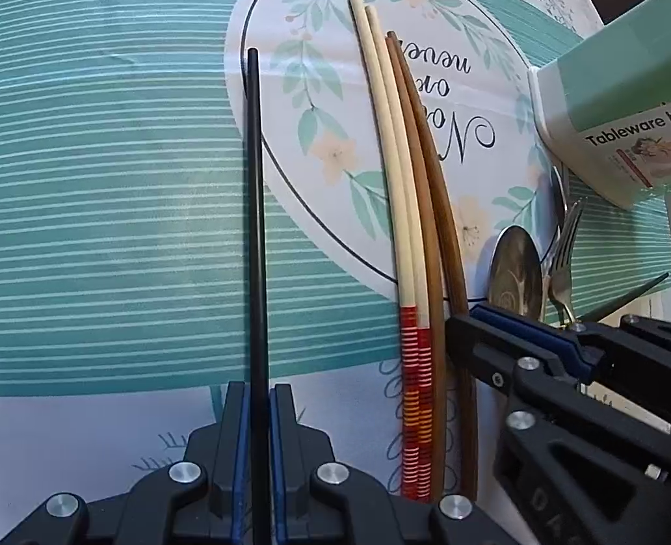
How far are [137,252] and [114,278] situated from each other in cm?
1.1

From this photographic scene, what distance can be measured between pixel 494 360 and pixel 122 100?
159 mm

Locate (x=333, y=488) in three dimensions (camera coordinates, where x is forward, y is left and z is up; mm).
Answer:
(73, -1, -44)

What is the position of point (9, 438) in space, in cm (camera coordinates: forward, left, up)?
(9.0, 10.4, -5.5)

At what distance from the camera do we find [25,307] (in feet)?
0.322

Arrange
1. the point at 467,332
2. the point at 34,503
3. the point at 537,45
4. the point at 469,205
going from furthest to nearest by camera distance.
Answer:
the point at 537,45, the point at 469,205, the point at 467,332, the point at 34,503

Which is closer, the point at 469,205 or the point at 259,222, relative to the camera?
the point at 259,222

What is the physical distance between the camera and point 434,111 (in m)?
0.171

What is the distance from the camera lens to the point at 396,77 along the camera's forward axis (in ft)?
0.530

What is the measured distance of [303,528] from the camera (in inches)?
2.61

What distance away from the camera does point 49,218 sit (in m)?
0.104

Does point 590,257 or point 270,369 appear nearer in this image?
point 270,369

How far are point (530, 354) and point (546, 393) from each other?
2.6cm

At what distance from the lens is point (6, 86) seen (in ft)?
0.322

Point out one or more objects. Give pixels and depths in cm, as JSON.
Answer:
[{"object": "teal-striped tablecloth", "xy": [10, 169], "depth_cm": 9.9}, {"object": "black chopstick", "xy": [256, 279], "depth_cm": 12.8}]

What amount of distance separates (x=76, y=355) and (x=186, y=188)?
66 millimetres

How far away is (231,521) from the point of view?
0.065 m

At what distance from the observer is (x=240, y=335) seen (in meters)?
0.126
